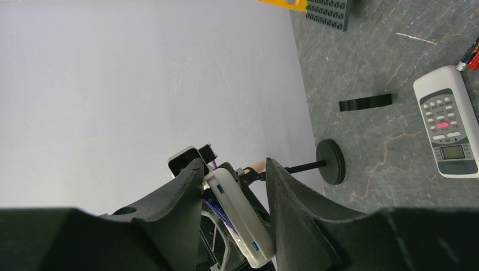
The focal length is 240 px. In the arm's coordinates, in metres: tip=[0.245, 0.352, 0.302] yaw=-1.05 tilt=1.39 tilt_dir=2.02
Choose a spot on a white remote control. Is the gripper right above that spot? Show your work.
White remote control: at (449, 118)
Going straight down, the gripper lands: right of the image
Offset right in the image ≈ -0.074 m
Offset up in the image ≈ -0.075 m
Image right, in the arm's axes = (cos(yaw), sin(yaw)) = (cos(-1.05), sin(-1.05)) = (0.498, -0.867)
Image up, in the arm's axes = (-sin(yaw), cos(yaw)) = (0.867, 0.498)
Move = offset right * image right + offset up * image up = -0.074 * (0.498, -0.867) + (-0.075) * (0.867, 0.498) = (-0.102, 0.027) m
New position = tip + move = (0.245, 0.352) + (-0.102, 0.027) = (0.143, 0.379) m
Length of the move = sqrt((-0.102)^2 + 0.027^2) = 0.106 m
Lined up (within 0.02 m)? 0.106 >= 0.02, so no
